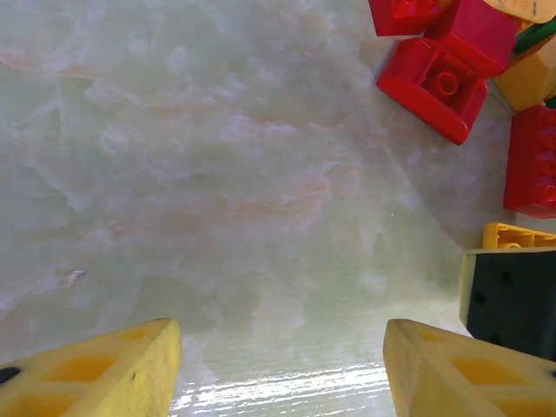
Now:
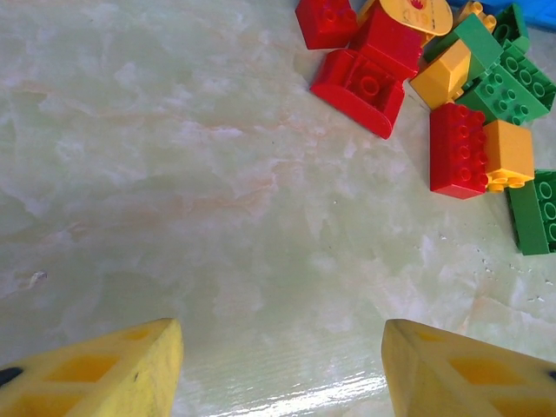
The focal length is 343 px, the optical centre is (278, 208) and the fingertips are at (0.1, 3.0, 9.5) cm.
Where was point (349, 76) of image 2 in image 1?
[424, 70]
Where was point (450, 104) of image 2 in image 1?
[541, 107]
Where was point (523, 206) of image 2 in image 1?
out of view
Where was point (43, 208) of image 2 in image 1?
[85, 203]
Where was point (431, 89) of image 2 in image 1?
[519, 88]
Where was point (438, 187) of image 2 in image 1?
[514, 204]
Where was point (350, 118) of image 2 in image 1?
[420, 119]
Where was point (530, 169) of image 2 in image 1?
out of view
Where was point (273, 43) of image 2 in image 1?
[338, 28]
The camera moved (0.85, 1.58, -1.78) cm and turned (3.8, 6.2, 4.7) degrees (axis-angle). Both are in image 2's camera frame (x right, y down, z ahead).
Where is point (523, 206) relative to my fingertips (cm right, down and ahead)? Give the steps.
In image 1: out of view, so can't triangulate
Depth ≈ 25.6 cm
Right of the camera ≈ 18.6 cm
Down from the camera ≈ -0.1 cm
From the fingertips = (right, down, depth) - fingertips = (18.6, -0.1, 25.6) - (0.1, 3.0, 9.5) = (18.5, -3.1, 16.1) cm
Between the fingers? no
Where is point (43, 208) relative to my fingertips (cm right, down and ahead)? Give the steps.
In image 1: (85, 203)
Lens distortion: small
With the camera's turn undone = (85, 203) rotated by (-3.8, -6.2, -4.7) degrees = (33, 245)
Parallax in y = 245 - 208 = 37 px
Pixels from centre = 245 - 208 = 37 px
Depth = (focal length * move down - pixels from centre * move ahead) / parallax = (343 * 1.58 - 37 * (-1.78)) / 37 = (541.94 - (-65.86)) / 37 = 607.8 / 37 = 16.4 cm
Right of the camera ≈ -11.4 cm
Down from the camera ≈ 0.0 cm
From the fingertips = (right, down, depth) - fingertips = (-11.4, 0.0, 16.4) - (0.1, 3.0, 9.5) = (-11.5, -3.0, 6.9) cm
Between the fingers? no
